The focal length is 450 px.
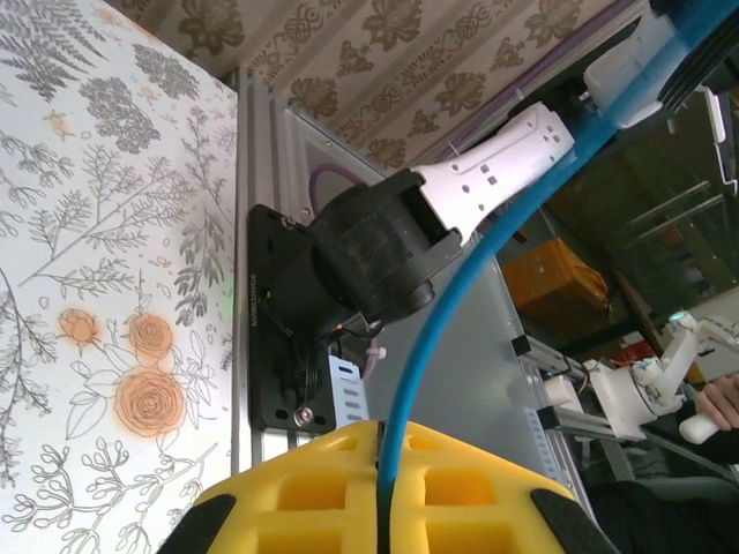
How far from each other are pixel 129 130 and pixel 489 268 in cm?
64.8

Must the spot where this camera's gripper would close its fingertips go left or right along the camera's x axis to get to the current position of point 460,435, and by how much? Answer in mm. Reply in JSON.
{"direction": "right", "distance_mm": 91}

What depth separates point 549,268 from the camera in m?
3.77

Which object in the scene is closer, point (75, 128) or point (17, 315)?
point (17, 315)

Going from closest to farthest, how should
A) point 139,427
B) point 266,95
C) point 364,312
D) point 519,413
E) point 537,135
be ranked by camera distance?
1. point 139,427
2. point 364,312
3. point 537,135
4. point 266,95
5. point 519,413

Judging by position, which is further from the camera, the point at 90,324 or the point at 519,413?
the point at 519,413

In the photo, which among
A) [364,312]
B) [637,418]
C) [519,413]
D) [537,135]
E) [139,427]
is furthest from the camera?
[637,418]

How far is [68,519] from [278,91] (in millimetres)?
481

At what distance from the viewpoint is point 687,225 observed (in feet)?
11.18

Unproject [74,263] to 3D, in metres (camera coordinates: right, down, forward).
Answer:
(-0.171, -0.008, 0.255)

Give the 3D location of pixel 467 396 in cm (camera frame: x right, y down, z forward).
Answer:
(11.1, 14.1, 53.3)

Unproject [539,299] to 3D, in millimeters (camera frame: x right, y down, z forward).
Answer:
(1395, 182, 3765)

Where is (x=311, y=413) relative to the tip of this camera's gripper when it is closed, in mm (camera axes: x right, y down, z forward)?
(-46, 63, 229)

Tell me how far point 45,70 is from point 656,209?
4100 millimetres

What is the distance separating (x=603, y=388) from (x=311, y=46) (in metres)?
0.81

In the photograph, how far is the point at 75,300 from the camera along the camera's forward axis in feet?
0.81

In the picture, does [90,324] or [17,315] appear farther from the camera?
[90,324]

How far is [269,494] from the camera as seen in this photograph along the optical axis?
65mm

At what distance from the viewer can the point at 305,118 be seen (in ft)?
1.85

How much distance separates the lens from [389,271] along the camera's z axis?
0.27m

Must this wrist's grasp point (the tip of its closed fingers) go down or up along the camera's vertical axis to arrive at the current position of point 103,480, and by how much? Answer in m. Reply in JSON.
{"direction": "down", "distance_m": 0.063}

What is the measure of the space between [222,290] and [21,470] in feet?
0.53

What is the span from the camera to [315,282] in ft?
0.99

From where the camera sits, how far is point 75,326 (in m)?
0.24

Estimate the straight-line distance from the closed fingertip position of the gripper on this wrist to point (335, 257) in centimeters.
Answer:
18.8

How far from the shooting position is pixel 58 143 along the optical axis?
0.29 m

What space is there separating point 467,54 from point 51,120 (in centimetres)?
45.0
